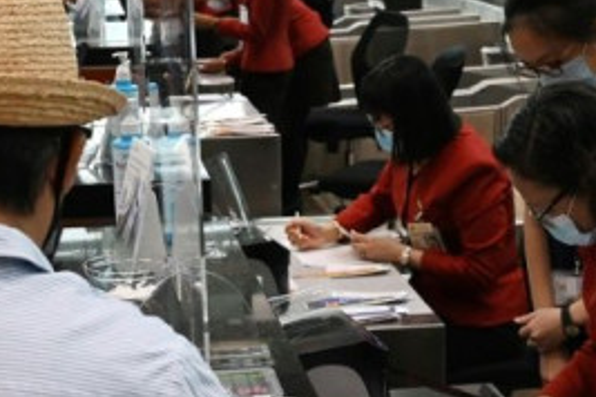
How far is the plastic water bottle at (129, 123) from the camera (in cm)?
385.2
